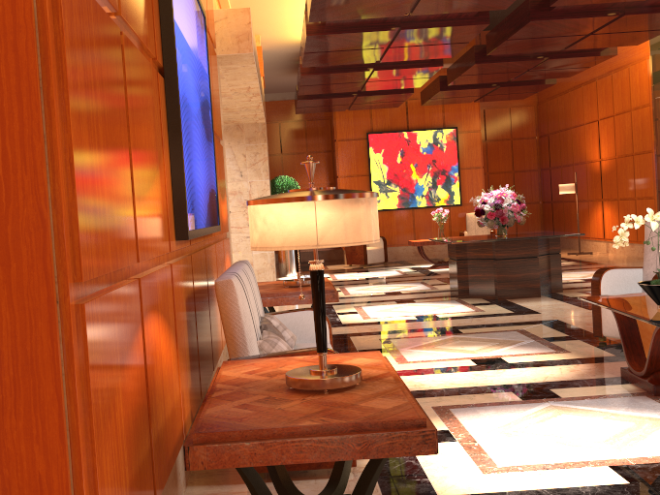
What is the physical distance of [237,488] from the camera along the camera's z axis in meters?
3.84

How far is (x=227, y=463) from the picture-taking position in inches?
95.7

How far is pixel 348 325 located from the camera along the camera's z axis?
29.6ft

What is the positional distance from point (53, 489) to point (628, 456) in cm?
293

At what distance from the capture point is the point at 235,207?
1417 centimetres

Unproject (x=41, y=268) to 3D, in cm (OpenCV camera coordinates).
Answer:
(-65, 5, 189)

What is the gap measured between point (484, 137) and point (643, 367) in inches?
641

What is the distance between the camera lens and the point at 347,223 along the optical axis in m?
2.79

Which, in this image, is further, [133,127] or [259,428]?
[133,127]

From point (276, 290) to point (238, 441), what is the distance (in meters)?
4.49

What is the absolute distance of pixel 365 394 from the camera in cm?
284

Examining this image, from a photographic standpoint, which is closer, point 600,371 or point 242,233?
point 600,371

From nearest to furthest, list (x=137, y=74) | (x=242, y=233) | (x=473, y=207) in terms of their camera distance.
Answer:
(x=137, y=74) → (x=242, y=233) → (x=473, y=207)

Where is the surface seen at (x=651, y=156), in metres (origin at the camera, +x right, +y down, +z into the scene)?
(5.53, -1.57, 15.08)

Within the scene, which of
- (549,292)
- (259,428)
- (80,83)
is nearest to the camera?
(80,83)

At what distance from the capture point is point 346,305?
10.9 metres

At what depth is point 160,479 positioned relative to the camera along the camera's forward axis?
2.90 meters

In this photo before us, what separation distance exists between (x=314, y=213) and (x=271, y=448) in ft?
2.51

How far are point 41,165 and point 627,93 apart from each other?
50.9 feet

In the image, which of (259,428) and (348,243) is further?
(348,243)

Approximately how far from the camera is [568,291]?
11.1 meters

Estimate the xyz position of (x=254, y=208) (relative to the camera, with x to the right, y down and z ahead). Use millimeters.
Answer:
(-254, -130, 2867)

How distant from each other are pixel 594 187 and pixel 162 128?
15.6 m
